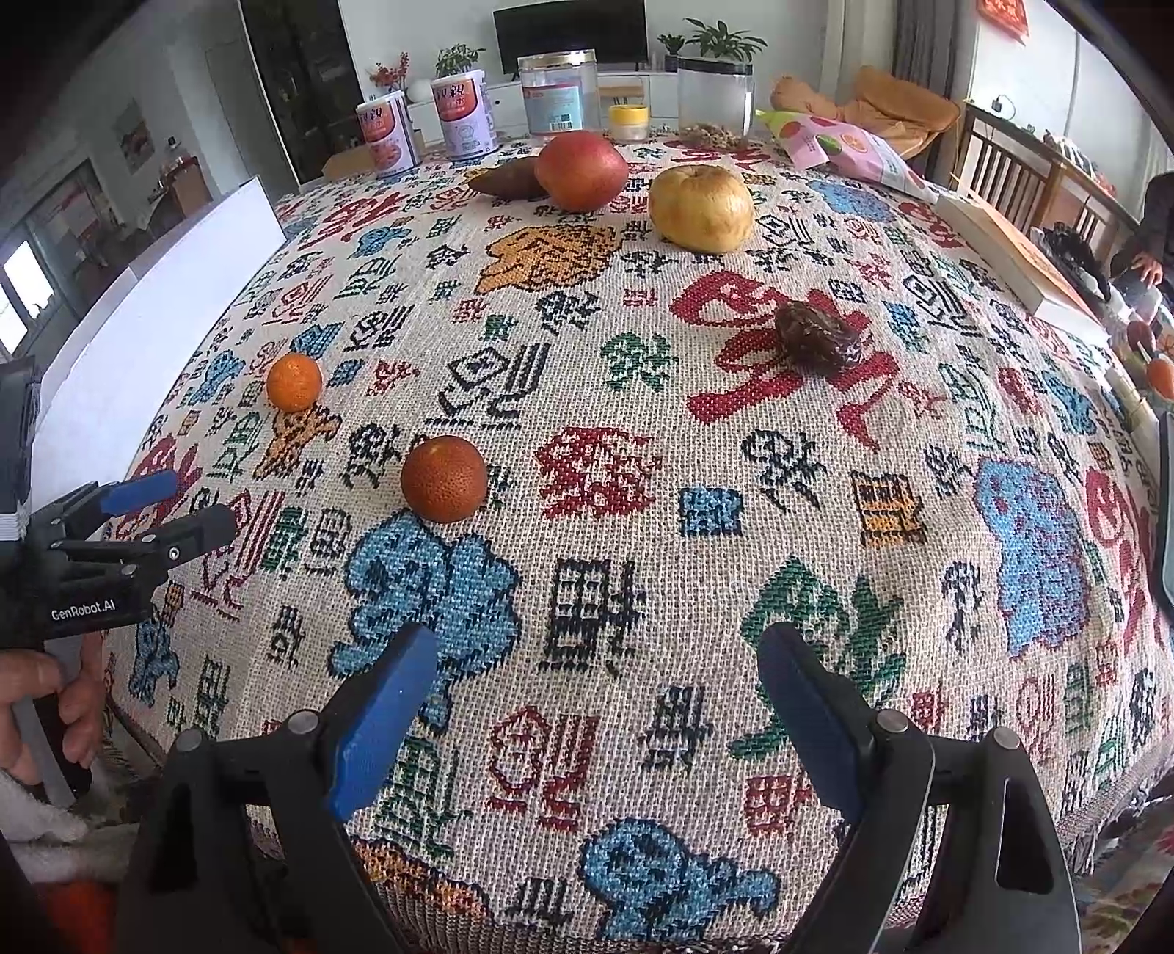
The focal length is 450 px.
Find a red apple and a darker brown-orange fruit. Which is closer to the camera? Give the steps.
Red apple: pixel (582, 171), depth ≈ 24.9 cm
Darker brown-orange fruit: pixel (442, 479), depth ≈ 14.7 cm
Comparison: 14.7 < 24.9
Closer: darker brown-orange fruit
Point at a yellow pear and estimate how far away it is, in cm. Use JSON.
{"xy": [701, 208], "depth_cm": 21.4}
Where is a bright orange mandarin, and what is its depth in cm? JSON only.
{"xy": [294, 382], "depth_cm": 19.1}
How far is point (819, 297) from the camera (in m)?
0.223
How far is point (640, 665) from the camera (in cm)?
13.5
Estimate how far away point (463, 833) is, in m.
0.109
